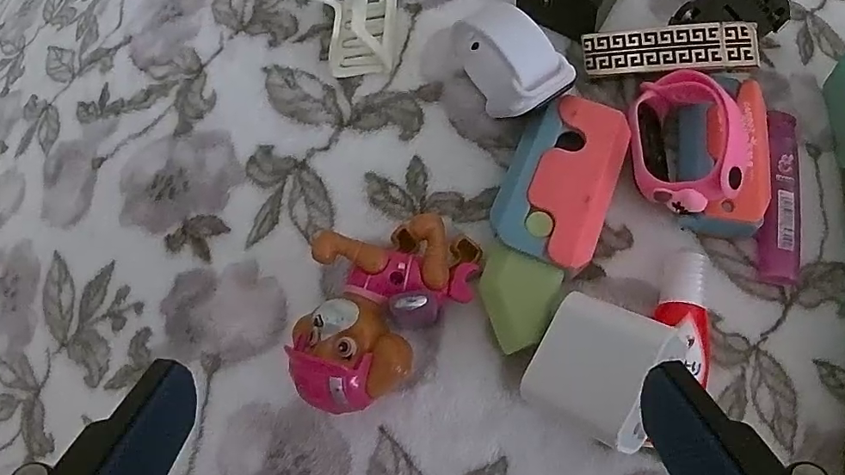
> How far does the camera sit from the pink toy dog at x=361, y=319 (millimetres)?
174 millimetres
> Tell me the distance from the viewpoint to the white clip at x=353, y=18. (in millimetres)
222 millimetres
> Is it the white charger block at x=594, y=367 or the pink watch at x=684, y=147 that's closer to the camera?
the white charger block
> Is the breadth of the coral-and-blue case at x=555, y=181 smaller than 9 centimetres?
yes
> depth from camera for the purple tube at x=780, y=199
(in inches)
7.2 inches
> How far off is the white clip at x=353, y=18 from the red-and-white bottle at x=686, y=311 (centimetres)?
18.1 centimetres
